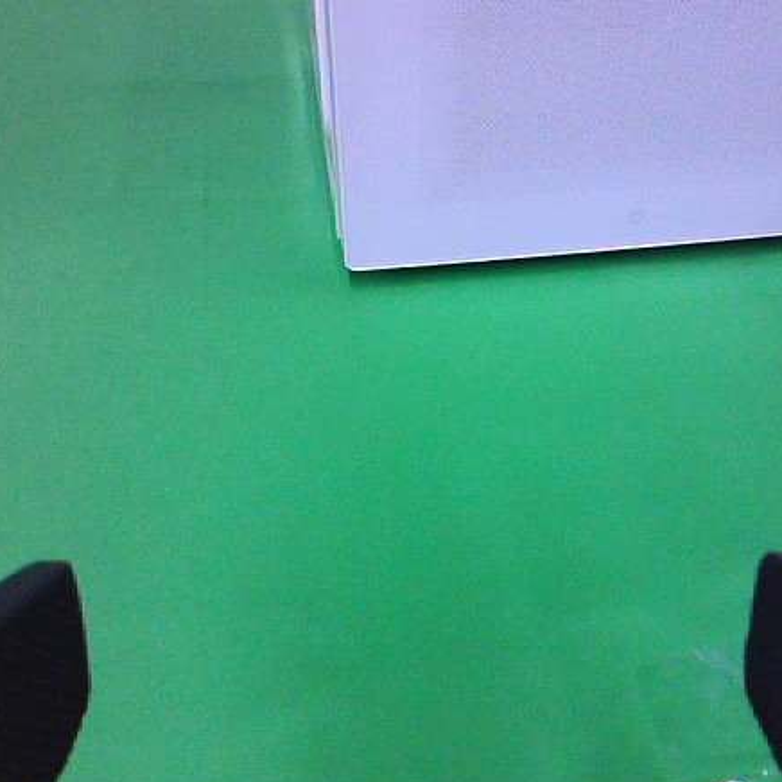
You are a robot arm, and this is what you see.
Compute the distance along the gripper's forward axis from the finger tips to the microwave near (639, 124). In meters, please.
0.414m in the pointing direction.
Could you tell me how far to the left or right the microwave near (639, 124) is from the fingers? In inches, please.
About 5.1in to the right.
